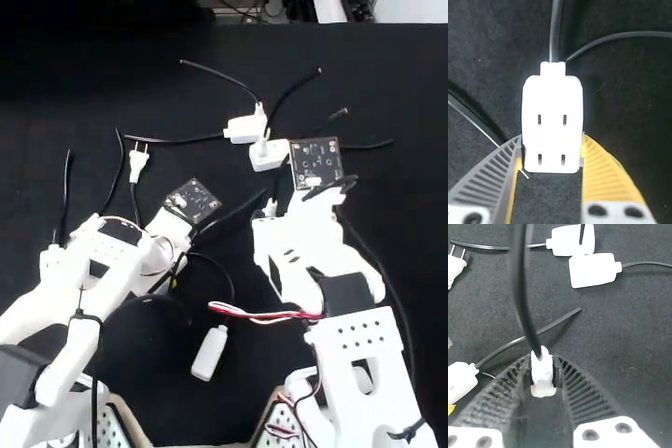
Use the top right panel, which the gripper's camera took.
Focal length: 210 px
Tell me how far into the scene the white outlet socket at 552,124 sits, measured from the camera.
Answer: It's about 0.098 m away.
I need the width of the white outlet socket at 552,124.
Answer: 0.029 m or so.
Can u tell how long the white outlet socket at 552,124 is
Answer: About 0.054 m.
